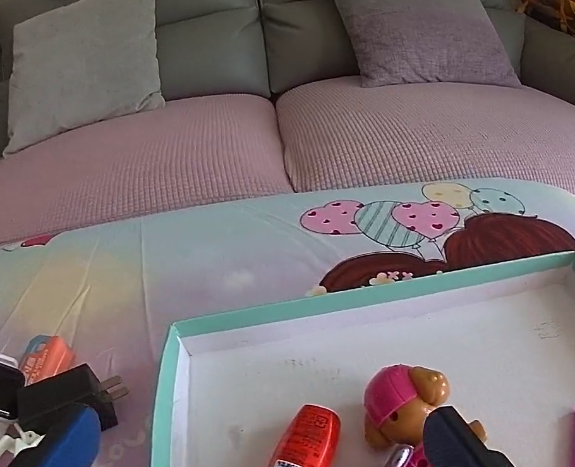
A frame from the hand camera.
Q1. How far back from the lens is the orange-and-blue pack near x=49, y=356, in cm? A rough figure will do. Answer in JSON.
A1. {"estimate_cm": 22}

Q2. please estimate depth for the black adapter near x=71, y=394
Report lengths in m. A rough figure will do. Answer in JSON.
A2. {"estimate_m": 0.18}

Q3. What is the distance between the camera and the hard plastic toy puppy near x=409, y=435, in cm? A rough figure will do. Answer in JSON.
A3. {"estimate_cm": 15}

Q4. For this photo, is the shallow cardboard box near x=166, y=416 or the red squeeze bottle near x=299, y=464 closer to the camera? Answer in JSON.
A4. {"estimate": "red squeeze bottle"}

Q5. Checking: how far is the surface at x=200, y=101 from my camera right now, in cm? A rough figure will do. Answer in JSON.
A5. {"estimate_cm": 82}

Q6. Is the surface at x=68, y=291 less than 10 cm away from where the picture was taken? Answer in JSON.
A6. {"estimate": false}

